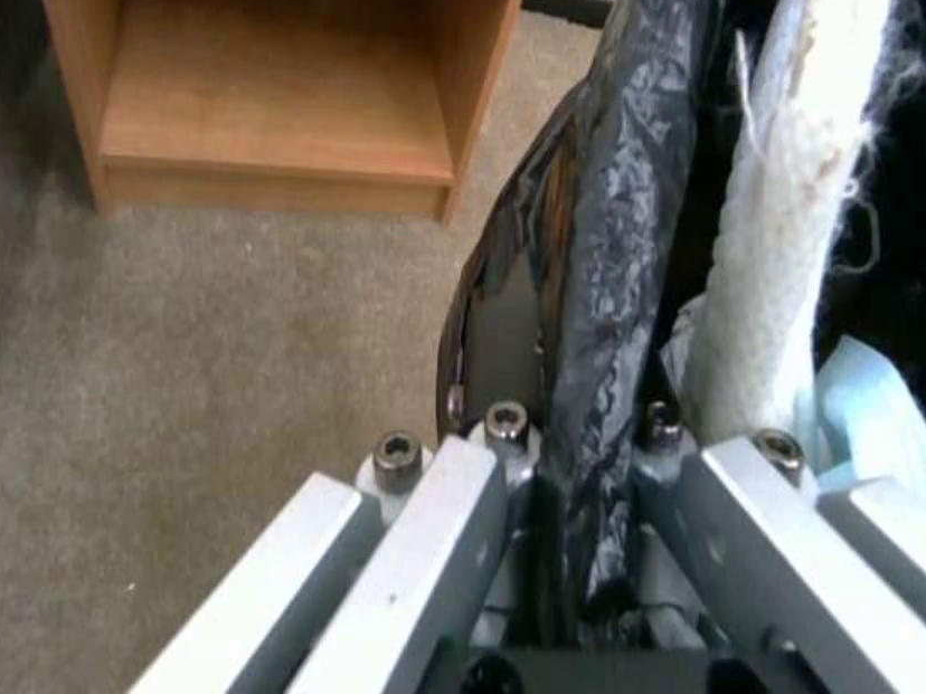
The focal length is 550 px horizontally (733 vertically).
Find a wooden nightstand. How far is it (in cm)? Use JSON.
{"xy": [275, 47], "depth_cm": 67.4}
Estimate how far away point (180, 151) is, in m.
0.570
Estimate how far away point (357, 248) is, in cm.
67.8
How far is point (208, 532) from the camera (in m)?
0.504
